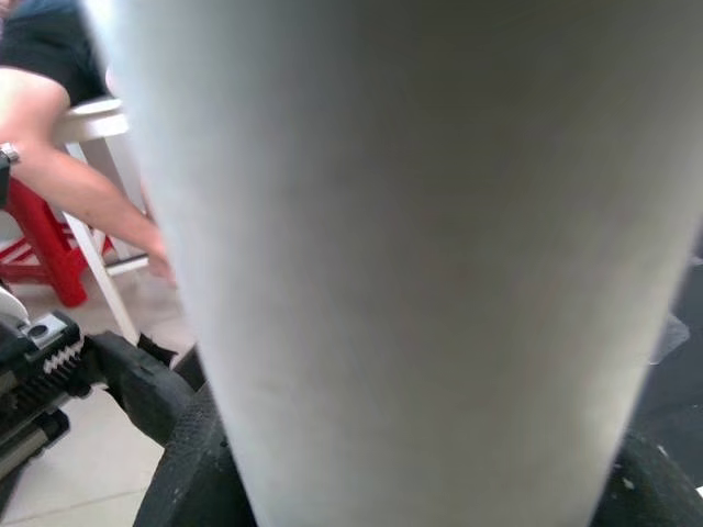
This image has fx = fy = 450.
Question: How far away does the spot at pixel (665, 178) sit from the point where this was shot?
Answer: 1.8 in

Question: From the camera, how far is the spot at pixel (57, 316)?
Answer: 6.9 in

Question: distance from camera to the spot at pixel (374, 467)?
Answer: 2.3 in

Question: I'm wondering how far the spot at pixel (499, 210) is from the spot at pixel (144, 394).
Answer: 5.7 in

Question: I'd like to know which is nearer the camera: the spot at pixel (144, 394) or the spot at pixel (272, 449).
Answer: The spot at pixel (272, 449)

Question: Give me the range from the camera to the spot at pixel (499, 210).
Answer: 1.8 in

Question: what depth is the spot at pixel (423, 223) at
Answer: 1.8 in

